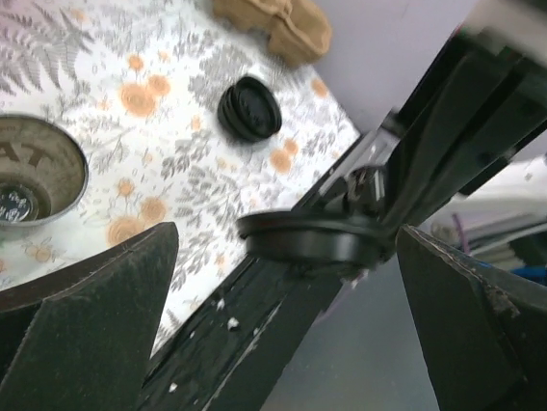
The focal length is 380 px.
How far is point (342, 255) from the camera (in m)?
0.190
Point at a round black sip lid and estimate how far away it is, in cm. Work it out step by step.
Pixel: (247, 109)
Edge pixels: (231, 86), (266, 138)
Size in pixels = √((266 - 231)² + (138 - 86)²) = 63 px
Actual size ≈ 8.4 cm
Distance = focal length × actual size / size in pixels = 380 × 8.4 / 63 = 50.7 cm
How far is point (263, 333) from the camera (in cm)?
45.5
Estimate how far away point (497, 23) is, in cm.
18.6
